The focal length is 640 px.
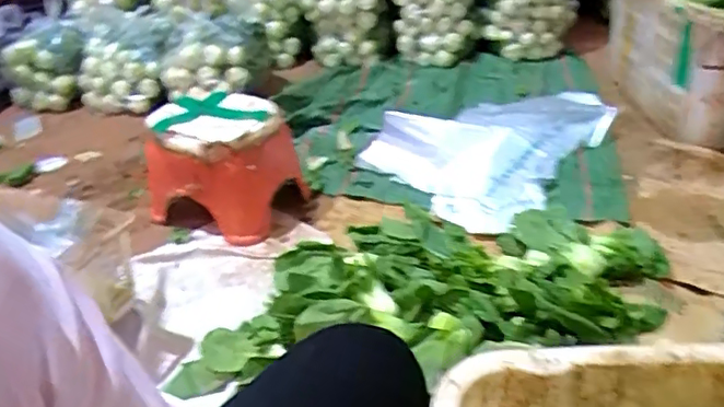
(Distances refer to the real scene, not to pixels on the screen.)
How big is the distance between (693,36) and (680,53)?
0.302ft

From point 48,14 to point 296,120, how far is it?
3.226 feet

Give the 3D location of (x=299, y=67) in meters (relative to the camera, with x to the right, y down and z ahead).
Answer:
(-0.208, -0.451, 2.130)

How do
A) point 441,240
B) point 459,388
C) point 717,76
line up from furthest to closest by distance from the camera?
point 717,76 > point 441,240 > point 459,388

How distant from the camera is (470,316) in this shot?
991mm

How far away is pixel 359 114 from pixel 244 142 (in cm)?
57.7

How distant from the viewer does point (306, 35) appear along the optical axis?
2153mm

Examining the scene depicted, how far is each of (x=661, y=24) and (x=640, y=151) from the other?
1.385 ft

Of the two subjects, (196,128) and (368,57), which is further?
(368,57)

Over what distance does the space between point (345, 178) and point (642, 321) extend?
85.3 cm

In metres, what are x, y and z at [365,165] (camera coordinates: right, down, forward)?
(0.009, -0.093, 1.585)

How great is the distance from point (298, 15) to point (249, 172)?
38.60 inches

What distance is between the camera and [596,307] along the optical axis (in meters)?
0.899

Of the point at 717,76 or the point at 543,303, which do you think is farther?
the point at 717,76

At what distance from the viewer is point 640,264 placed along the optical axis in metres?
1.137

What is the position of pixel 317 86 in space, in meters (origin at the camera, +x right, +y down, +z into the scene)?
(-0.144, -0.380, 2.095)

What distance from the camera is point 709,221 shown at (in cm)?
136.9

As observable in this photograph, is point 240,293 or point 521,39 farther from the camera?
point 521,39

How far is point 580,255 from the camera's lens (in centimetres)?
119.3

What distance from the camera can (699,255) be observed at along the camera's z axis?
120.9 centimetres

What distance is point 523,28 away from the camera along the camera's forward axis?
2099 mm

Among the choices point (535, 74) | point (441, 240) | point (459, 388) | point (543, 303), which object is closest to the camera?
point (459, 388)

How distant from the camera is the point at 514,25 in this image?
6.891ft
